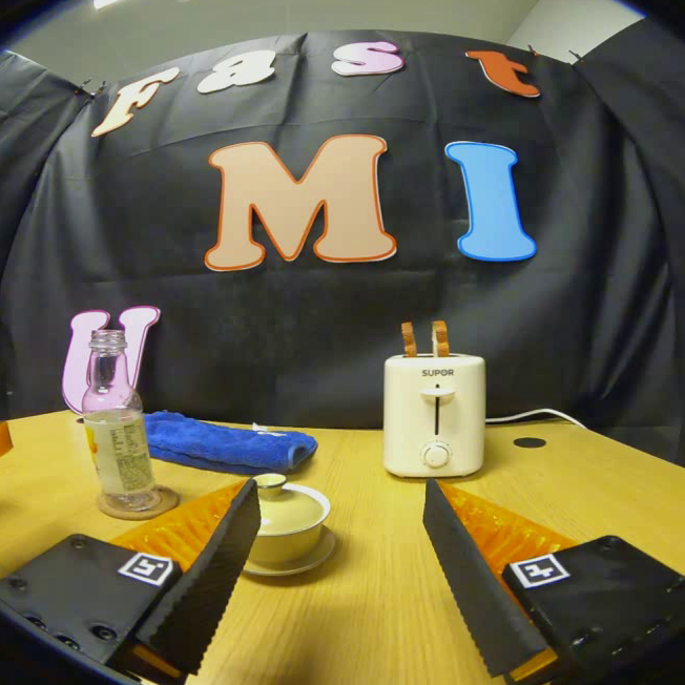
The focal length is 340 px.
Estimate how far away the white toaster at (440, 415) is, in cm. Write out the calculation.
Physical span ~ 13.3 cm
Edge pixels: (383, 415), (484, 415)
Apparent span = 484 - 383 = 101 px
Depth = focal length * physical span / apparent span = 340 * 13.3 / 101 = 44.8 cm
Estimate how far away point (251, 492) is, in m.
0.129
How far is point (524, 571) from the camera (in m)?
0.060
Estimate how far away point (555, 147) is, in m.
0.613
